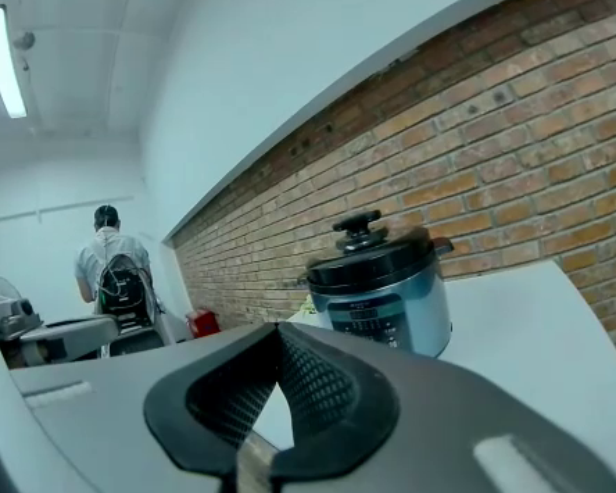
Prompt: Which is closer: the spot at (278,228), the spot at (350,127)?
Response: the spot at (350,127)

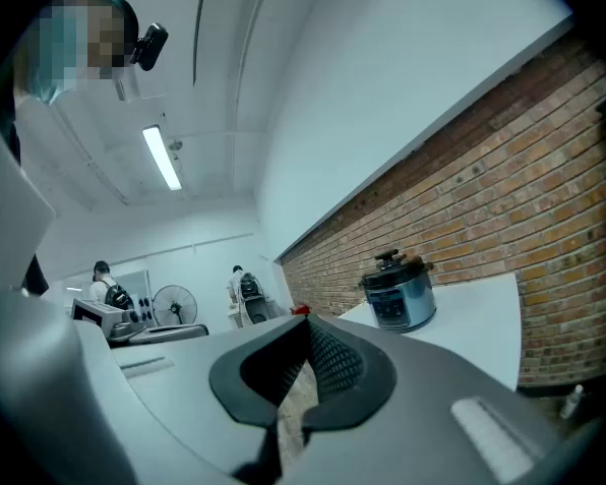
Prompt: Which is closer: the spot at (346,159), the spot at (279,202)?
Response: the spot at (346,159)

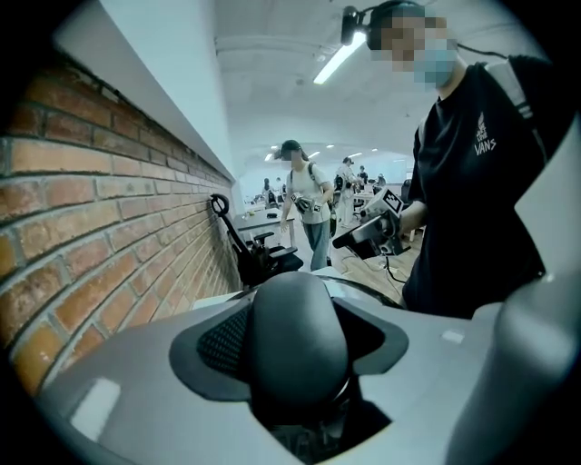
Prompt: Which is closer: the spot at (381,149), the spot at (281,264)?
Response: the spot at (281,264)

